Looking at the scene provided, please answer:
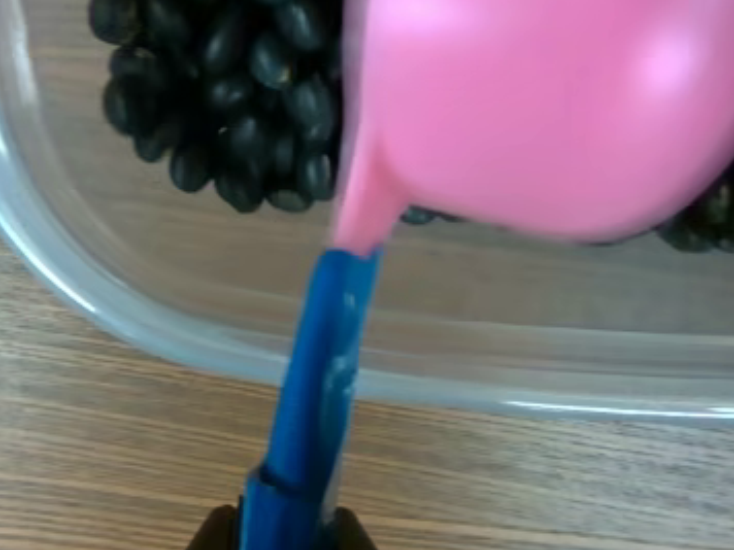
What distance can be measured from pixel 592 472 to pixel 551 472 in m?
0.012

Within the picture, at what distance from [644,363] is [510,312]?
4.0 centimetres

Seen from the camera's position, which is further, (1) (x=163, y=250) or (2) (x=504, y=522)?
(2) (x=504, y=522)

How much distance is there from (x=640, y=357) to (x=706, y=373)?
19 mm

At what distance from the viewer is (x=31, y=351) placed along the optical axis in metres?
0.178

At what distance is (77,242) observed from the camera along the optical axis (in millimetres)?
88

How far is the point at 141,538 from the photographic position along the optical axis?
212mm

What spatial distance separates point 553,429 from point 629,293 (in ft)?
0.147

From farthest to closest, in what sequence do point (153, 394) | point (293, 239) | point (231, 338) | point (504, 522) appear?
1. point (504, 522)
2. point (153, 394)
3. point (293, 239)
4. point (231, 338)

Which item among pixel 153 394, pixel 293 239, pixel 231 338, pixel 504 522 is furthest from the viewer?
pixel 504 522

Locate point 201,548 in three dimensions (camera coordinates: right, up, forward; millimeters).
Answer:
(-19, -32, 75)

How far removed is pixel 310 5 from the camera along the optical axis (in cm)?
9.5

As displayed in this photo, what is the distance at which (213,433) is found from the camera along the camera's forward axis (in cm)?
19.2

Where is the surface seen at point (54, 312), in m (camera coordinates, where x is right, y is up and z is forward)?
(-0.085, -0.010, 0.173)

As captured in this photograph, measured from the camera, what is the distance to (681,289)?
17.5cm

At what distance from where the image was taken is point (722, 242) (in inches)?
4.75

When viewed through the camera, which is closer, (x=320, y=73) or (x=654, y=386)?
(x=320, y=73)

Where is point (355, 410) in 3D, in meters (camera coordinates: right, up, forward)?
(-0.004, -0.039, 0.189)

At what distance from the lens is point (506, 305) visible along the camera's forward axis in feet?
0.577

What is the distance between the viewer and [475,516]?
0.682 feet

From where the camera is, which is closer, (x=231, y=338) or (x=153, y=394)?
(x=231, y=338)

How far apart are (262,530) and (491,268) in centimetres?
11.2

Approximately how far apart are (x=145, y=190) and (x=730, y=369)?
158mm
